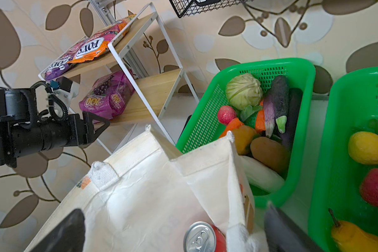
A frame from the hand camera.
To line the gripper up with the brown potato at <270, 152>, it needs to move 192 mm right.
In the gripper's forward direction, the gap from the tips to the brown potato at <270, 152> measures 272 mm.
